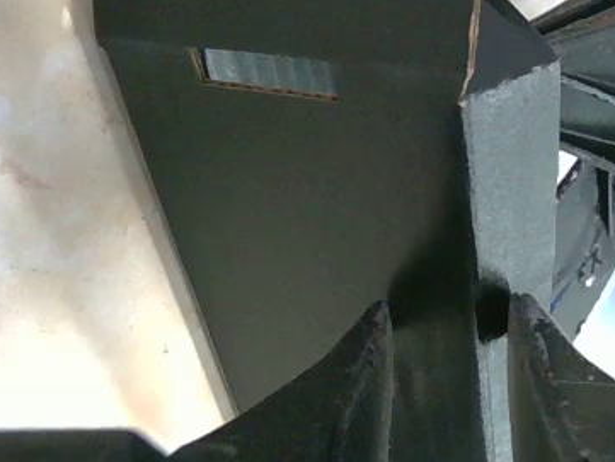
Camera-to-point at (471, 454) range? Give it in meters. Roughly is fine.
0.16
Of the point at (365, 29) and the point at (610, 430), which lies nearer to the camera?
point at (610, 430)
How far is the point at (365, 29) located from the point at (610, 430)? Give it in meters. Roughly is fine.
0.07
I'd like the distance from the camera to the point at (322, 391). Give it in meters. Roughly is fine.
0.10
From where this photo was taken, how far away is the point at (561, 375)? Give it in meters. Roughly is fine.
0.10
What is the Euclidean distance between the point at (491, 237) and the point at (561, 375)? Give it in meters. Roughly is fine.
0.04
At what distance from the camera does the point at (491, 237) appear? Give it in meters. Roughly is fine.
0.13
